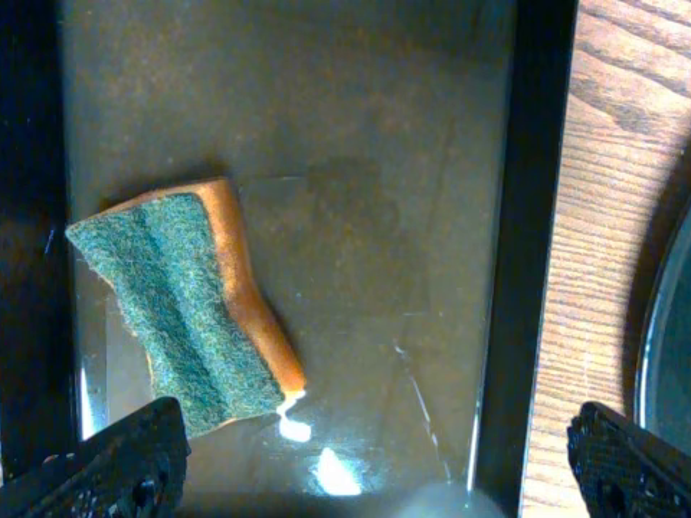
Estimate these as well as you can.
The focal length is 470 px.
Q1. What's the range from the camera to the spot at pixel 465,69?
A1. I'd estimate 18.6 centimetres.

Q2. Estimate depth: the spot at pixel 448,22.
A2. About 18.3 centimetres from the camera.

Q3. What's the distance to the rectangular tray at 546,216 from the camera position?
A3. The depth is 16.1 centimetres.

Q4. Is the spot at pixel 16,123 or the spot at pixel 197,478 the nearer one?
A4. That's the spot at pixel 16,123.

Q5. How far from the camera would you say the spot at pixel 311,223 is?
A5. Somewhere near 19.5 centimetres.

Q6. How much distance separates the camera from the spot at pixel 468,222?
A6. It's about 19.6 centimetres away.

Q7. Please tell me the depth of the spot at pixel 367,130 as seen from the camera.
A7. Depth: 18.9 centimetres.

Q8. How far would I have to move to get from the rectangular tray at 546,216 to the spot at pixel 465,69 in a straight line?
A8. My estimate is 7.0 centimetres.

